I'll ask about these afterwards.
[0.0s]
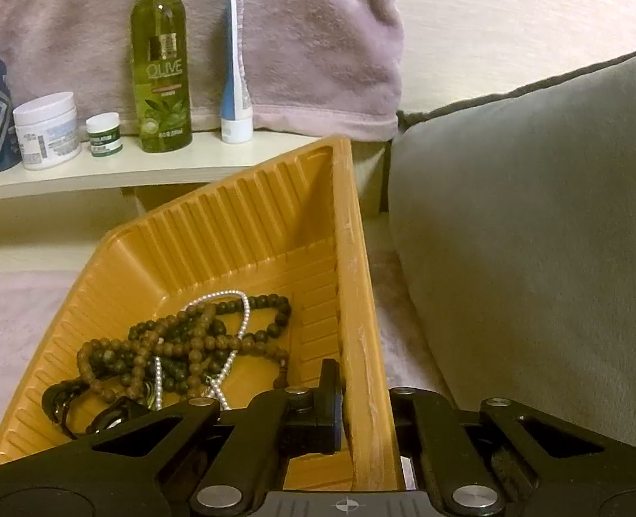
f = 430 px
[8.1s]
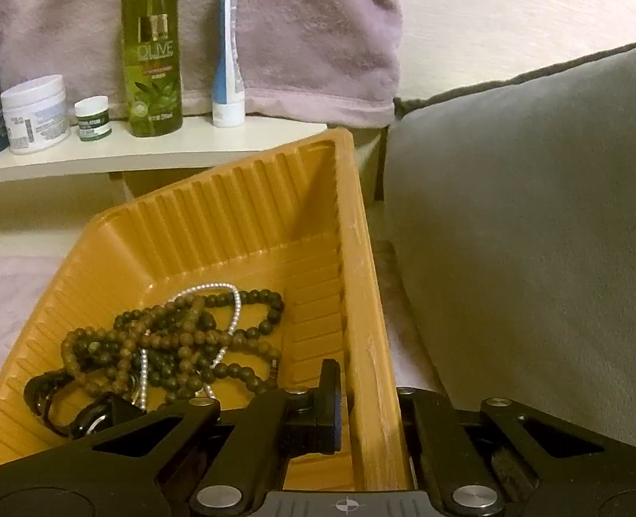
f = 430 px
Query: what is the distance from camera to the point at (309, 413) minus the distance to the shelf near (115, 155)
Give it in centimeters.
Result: -21.8 centimeters
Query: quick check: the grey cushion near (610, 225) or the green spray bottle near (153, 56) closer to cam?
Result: the grey cushion
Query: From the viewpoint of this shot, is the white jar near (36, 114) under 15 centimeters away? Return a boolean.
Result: false
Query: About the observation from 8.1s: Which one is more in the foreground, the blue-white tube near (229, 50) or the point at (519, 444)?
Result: the point at (519, 444)
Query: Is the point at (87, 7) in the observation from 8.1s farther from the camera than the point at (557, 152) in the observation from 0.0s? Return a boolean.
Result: true
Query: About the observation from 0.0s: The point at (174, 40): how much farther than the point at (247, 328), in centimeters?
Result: 4.3 centimeters
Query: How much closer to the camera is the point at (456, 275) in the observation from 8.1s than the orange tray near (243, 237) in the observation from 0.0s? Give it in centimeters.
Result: 8.3 centimeters
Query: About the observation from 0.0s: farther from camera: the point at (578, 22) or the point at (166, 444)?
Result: the point at (578, 22)
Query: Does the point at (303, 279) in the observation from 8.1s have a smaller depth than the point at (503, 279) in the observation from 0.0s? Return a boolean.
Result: false
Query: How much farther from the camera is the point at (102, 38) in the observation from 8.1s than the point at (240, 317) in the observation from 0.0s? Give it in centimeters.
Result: 4.6 centimeters
